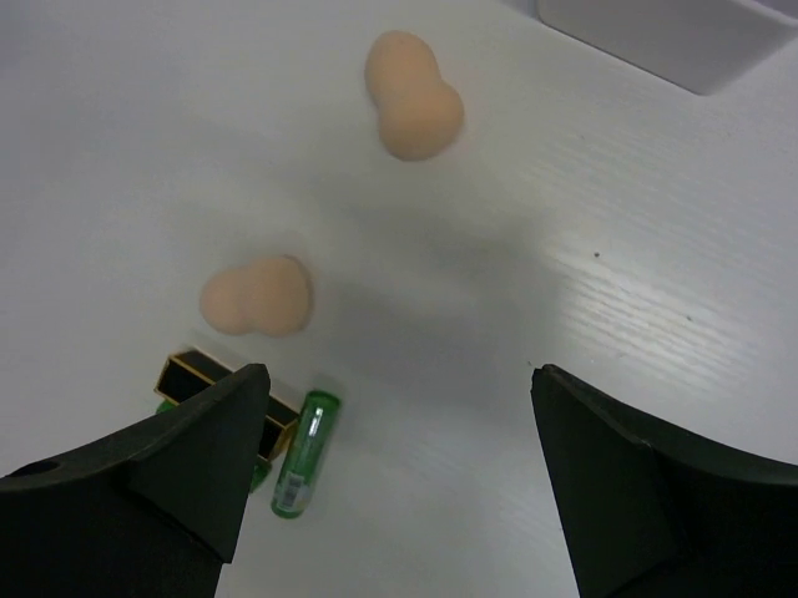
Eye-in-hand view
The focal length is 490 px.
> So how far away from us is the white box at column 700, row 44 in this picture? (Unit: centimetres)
17.8 cm
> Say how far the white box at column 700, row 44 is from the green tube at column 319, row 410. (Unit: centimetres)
22.3 cm
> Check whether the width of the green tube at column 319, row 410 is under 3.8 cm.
yep
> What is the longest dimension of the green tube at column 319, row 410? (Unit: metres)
0.069 m
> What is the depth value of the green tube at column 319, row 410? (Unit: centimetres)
24.7 cm
